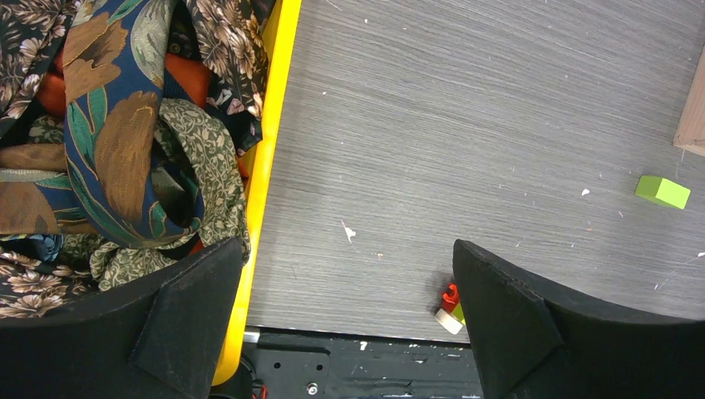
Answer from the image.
> Say whether the yellow bin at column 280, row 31 is left of the gripper.
(a) Yes
(b) No
a
> Give the distance from the end effector fingertips to the small lime-green block at column 657, row 189.
(a) 35.4 inches
(b) 3.9 inches
(c) 17.0 inches
(d) 8.2 inches
c
> How far is the yellow bin beyond where the jaws currently end, along the gripper axis?
(a) 1.4 inches
(b) 13.0 inches
(c) 2.9 inches
(d) 6.1 inches
d
